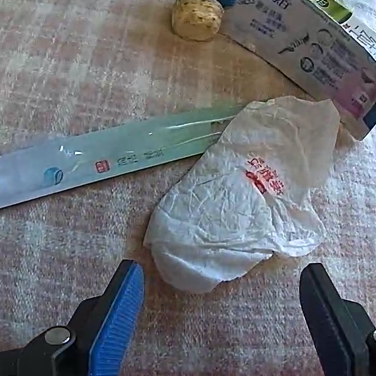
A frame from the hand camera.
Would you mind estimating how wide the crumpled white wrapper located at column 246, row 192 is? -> Somewhere near 7.6cm.
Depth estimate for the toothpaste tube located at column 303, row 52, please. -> Estimated at 21.0cm.
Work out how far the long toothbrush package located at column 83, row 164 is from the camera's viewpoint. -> Depth: 16.2cm.
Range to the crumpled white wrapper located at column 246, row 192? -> Approximately 17.1cm.
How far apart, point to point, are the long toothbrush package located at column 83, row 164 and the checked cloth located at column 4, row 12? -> Roughly 12.9cm.
